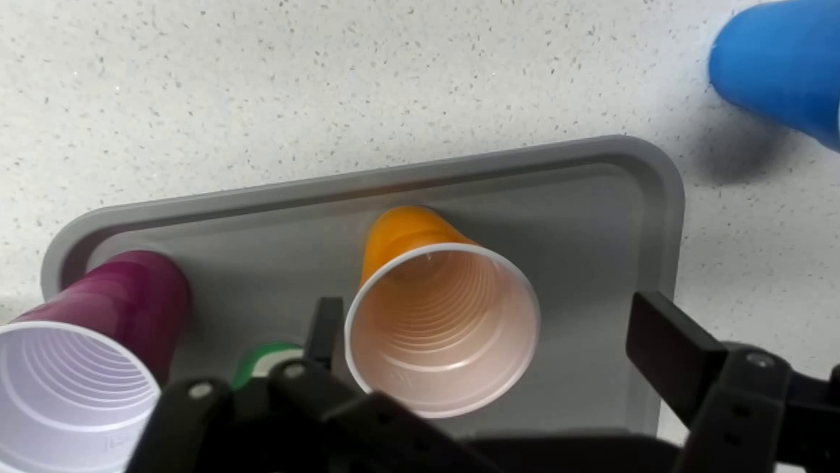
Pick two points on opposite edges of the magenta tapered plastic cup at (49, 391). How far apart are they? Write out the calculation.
Actual size ~ 12.3 cm
Opposite edges: (12, 470), (115, 256)
Size in the image = sqrt((115 - 12)**2 + (470 - 256)**2) = 237 px
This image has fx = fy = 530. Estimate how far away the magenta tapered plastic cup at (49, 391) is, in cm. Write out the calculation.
Depth = focal length * actual size / size in the image = 530 * 12.3 / 237 = 27.5 cm
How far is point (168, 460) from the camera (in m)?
0.087
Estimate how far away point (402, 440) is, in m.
0.085
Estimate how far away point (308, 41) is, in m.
0.302
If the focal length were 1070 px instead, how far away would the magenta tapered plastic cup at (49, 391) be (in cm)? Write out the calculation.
Depth = focal length * actual size / size in the image = 1070 * 12.3 / 237 = 55.5 cm
